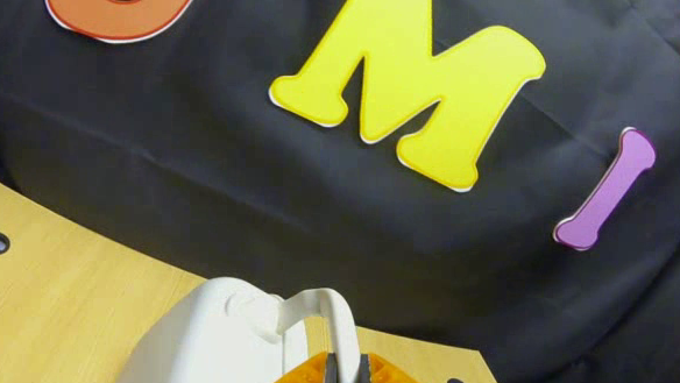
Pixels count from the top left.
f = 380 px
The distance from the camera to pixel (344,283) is 576 mm.
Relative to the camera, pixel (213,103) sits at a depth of 444 mm.
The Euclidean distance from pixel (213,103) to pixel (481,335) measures 702 mm.
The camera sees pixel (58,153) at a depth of 429 mm.
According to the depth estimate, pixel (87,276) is 413 mm from the camera.
